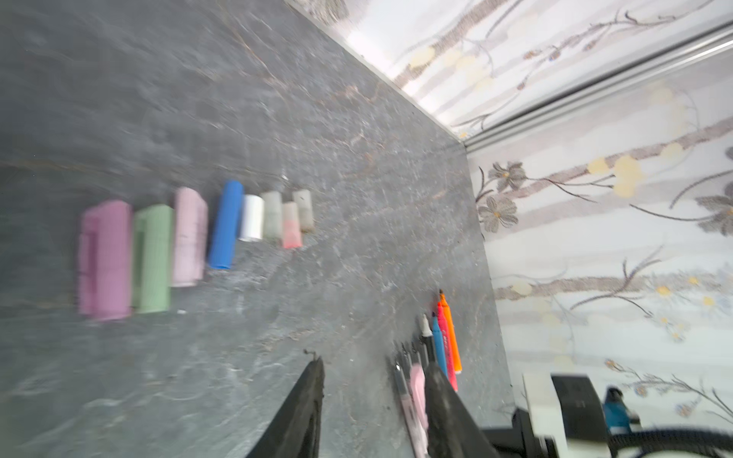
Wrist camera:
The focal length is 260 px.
The TCP, moving up or down in the tool frame to center on the pink cap located at [105, 239], needs to go 0.9 in up.
Measured along the approach axis, the fingertips are short of the pink cap located at [105, 239] by 2.2 in.
The axial distance from the jaws to the orange highlighter located at [444, 304] is 10.0 in.
To line up with the pink cap located at [105, 239], the gripper must shift left.
I need to move sideways to line up with the orange highlighter located at [444, 304], and the move is 4.5 in to the right.
